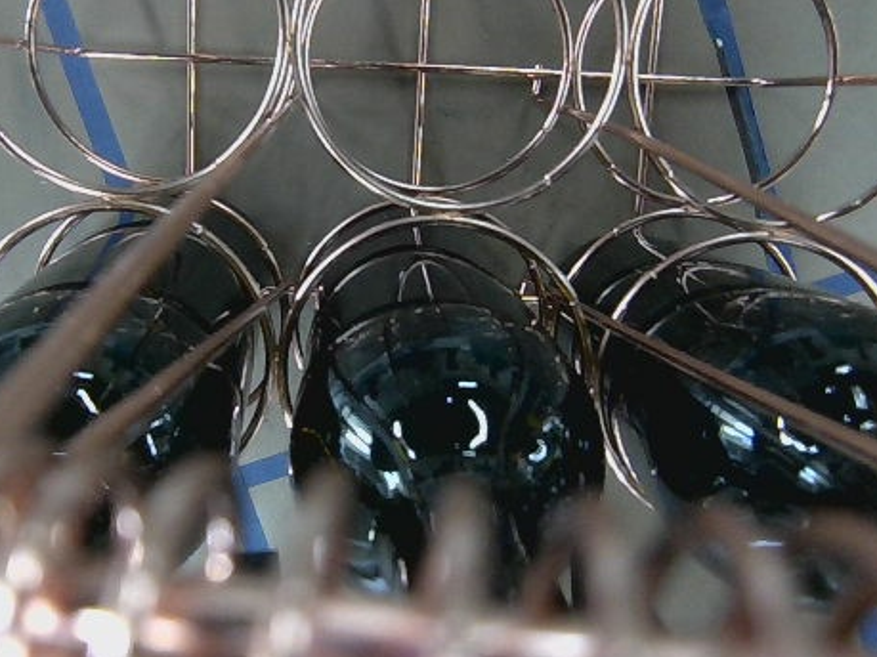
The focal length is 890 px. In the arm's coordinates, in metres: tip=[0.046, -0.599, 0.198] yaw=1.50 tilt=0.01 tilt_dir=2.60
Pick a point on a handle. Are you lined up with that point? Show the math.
Handle: pixel (318, 636)
Spot straight below the gripper: (420, 580)
Offset right in the picture ≈ -0.016 m
Offset up in the picture ≈ 0.017 m (measured in the arm's xy plane; from this camera angle, the point appears below the landing spot)
Picture right, in the arm's axes = (cos(yaw), sin(yaw)) = (cos(1.50), sin(1.50)) = (0.071, 0.997)
Picture up, in the arm's axes = (-sin(yaw), cos(yaw)) = (-0.997, 0.071)
Move = offset right · picture right + offset up · picture up = -0.016 · (0.071, 0.997) + 0.017 · (-0.997, 0.071) = (-0.018, -0.015) m
Target = tip + move = (0.046, -0.599) + (-0.018, -0.015) = (0.028, -0.614) m
Length of the move = √((-0.018)² + (-0.015)²) = 0.023 m
Lined up (within 0.02 m)? 0.023 ≥ 0.02, so no
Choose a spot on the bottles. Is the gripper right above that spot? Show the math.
Bottles: pixel (440, 407)
Spot straight below the gripper: (420, 580)
Offset right in the picture ≈ 0.006 m
Offset up in the picture ≈ 0.027 m
Picture right, in the arm's axes = (cos(yaw), sin(yaw)) = (cos(1.50), sin(1.50)) = (0.071, 0.997)
Picture up, in the arm's axes = (-sin(yaw), cos(yaw)) = (-0.997, 0.071)
Move = offset right · picture right + offset up · picture up = 0.006 · (0.071, 0.997) + 0.027 · (-0.997, 0.071) = (-0.026, 0.008) m
Target = tip + move = (0.046, -0.599) + (-0.026, 0.008) = (0.020, -0.591) m
Length of the move = √((-0.026)² + 0.008²) = 0.027 m
Lined up (within 0.02 m)? 0.027 ≥ 0.02, so no
